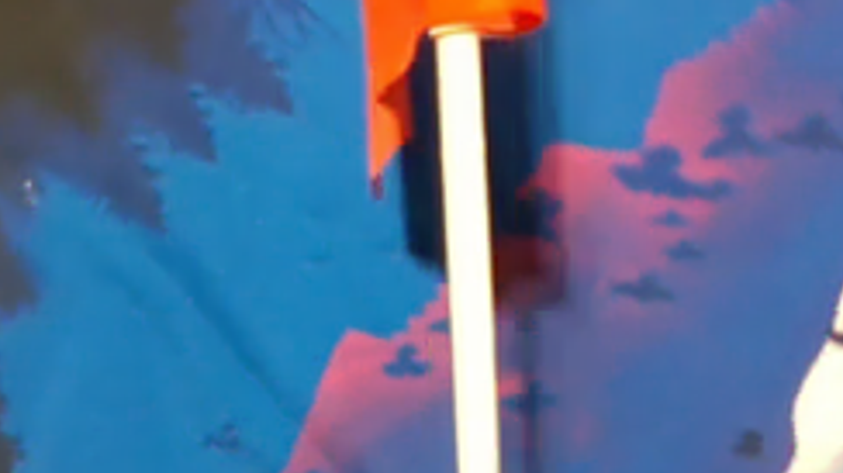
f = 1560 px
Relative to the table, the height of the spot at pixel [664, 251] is 0.000 meters.
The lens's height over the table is 0.440 meters.
